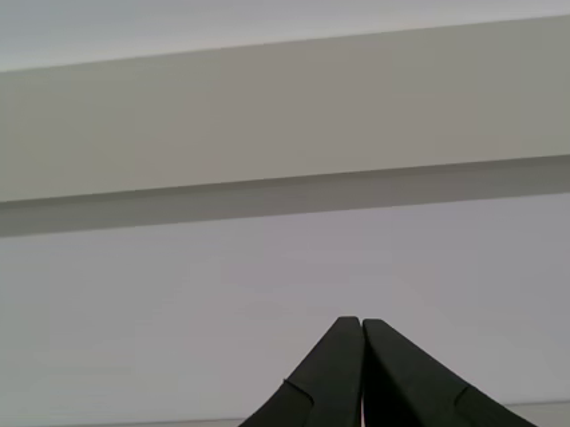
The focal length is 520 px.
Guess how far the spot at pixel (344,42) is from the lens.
41.3 cm
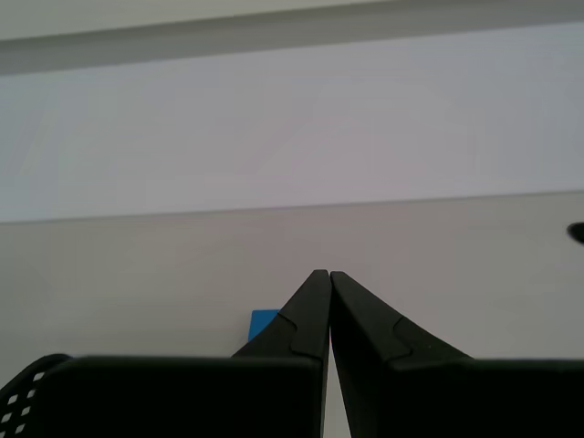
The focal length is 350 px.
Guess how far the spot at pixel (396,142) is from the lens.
47.8 cm
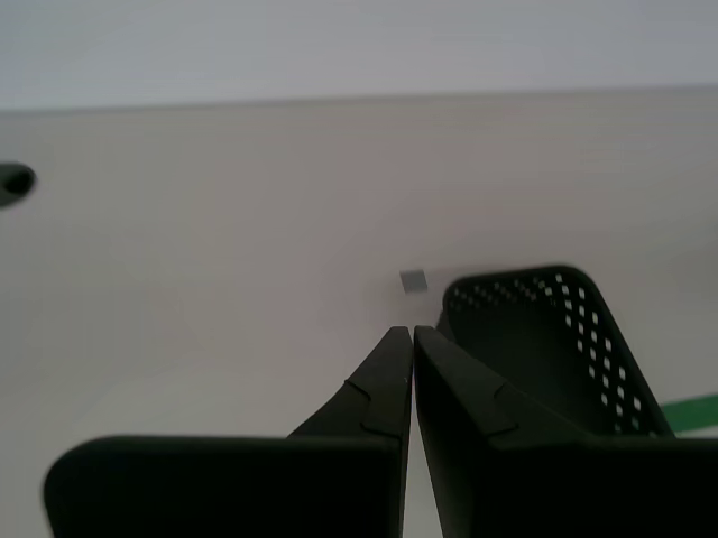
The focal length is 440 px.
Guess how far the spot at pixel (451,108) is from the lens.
58.5 cm
